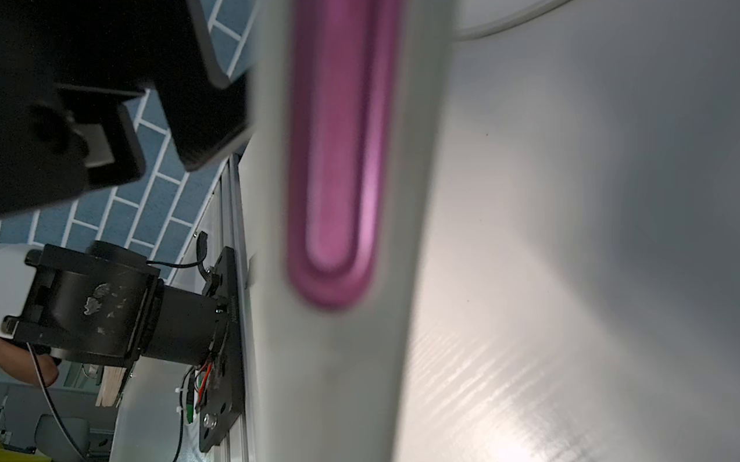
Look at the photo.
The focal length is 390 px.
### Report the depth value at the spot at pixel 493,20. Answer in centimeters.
20.0

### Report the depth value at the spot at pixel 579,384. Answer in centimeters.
11.5

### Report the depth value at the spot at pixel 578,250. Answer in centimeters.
12.9

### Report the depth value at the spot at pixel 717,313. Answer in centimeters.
9.9

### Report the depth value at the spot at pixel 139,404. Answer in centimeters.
57.2

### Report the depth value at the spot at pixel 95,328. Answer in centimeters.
27.3

